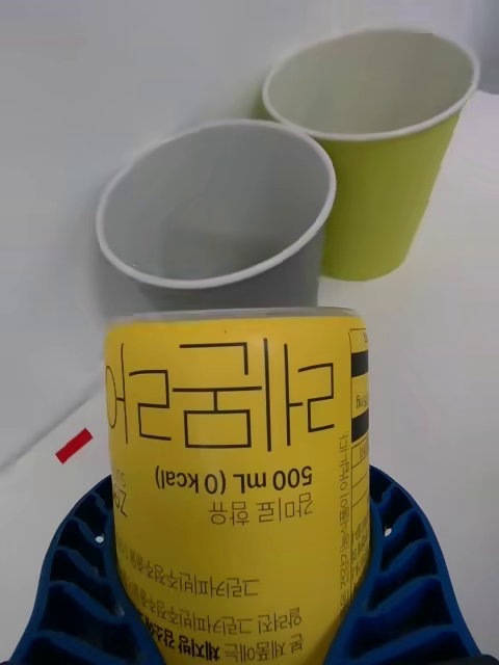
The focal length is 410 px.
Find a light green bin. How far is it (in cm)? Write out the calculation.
Position in the image: (384, 217)
Opposite edges: (264, 107), (435, 178)
Apparent span = sqrt((435 - 264)^2 + (178 - 107)^2) = 185 px
True span ≈ 18.5 cm
Distance from the camera = focal length * true span / apparent span = 410 * 18.5 / 185 = 41.0 cm
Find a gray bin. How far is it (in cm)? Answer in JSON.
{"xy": [222, 256], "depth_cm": 52.9}
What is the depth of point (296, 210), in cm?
44.1
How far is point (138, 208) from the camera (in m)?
0.408
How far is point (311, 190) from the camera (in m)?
0.399
